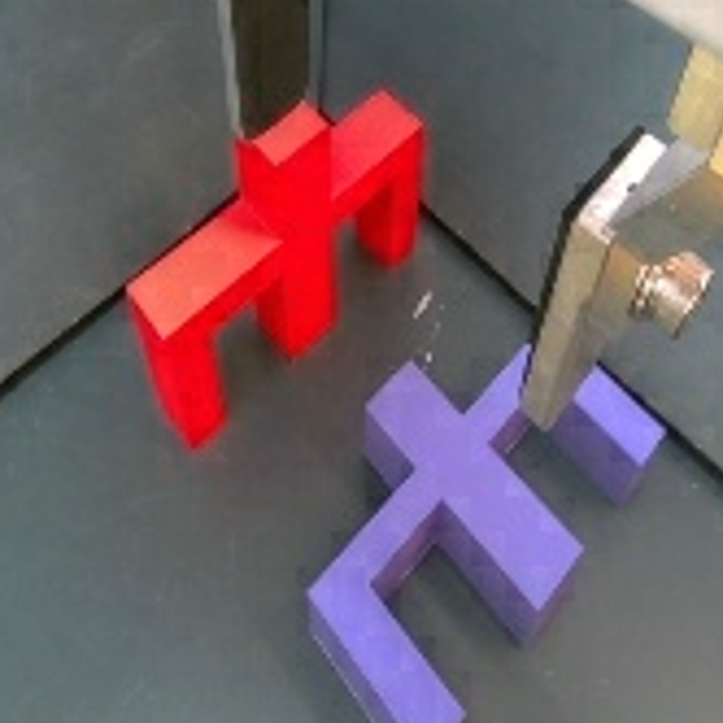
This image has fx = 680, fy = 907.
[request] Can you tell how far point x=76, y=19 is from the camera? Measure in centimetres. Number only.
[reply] 35.1
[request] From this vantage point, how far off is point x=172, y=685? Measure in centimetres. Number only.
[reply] 28.1
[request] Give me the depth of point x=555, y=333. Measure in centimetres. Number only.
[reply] 12.9
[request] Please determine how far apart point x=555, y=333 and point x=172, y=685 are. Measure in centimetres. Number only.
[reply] 21.8
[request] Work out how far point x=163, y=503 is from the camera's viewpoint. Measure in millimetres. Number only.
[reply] 320
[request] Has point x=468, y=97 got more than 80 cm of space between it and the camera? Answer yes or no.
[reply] no
